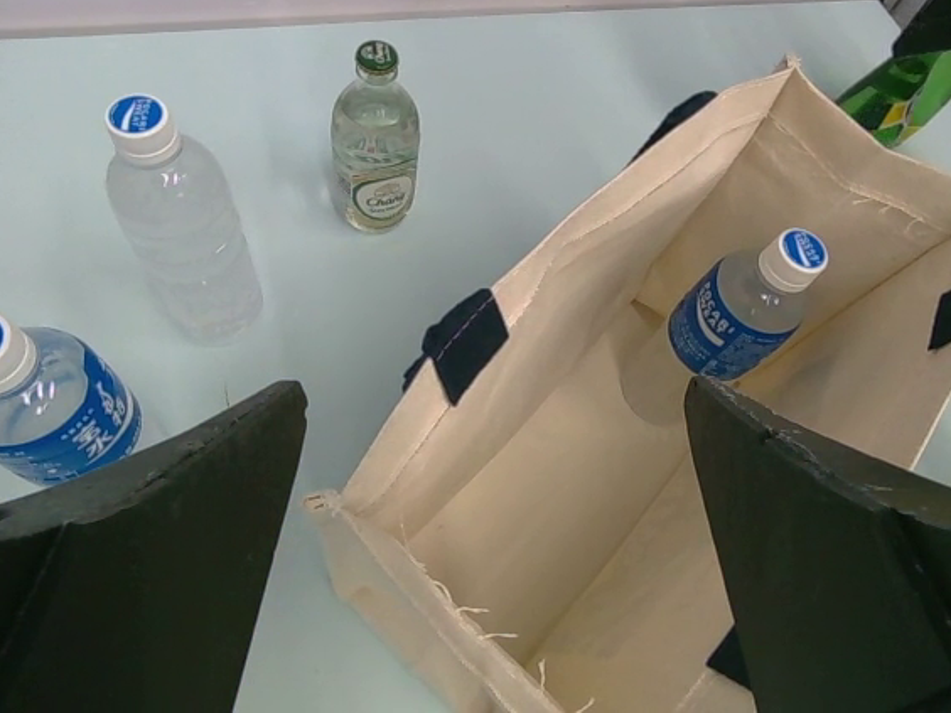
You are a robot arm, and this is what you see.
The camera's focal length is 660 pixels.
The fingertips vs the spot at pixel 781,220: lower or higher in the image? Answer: Lower.
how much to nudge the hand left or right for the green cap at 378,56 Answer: Left by 7.6 cm.
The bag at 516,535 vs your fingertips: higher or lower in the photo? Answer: Lower.
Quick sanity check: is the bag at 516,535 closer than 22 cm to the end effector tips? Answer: No.
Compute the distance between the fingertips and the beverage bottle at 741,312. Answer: 27.2 cm.
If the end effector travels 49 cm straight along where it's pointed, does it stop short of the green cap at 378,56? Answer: No.
